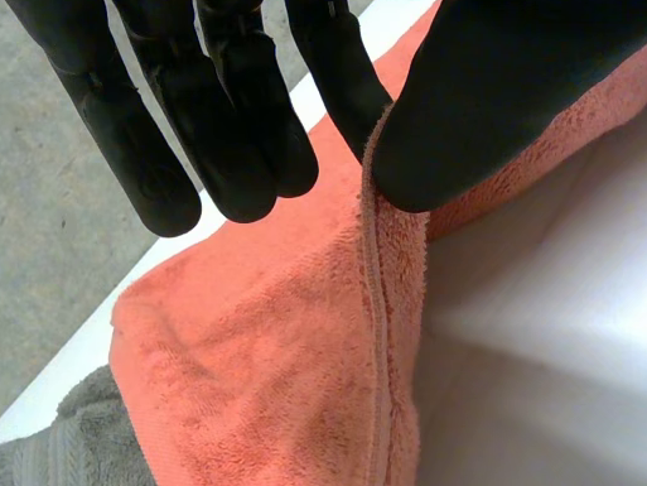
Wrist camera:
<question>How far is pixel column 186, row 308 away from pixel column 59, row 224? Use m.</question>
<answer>0.325m</answer>
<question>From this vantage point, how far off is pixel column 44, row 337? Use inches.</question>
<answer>23.3in</answer>
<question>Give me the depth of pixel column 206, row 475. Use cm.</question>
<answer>20.6cm</answer>
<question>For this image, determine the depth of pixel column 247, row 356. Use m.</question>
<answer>0.265m</answer>
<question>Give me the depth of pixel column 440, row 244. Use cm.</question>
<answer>23.5cm</answer>
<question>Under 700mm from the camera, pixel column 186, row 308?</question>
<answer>yes</answer>
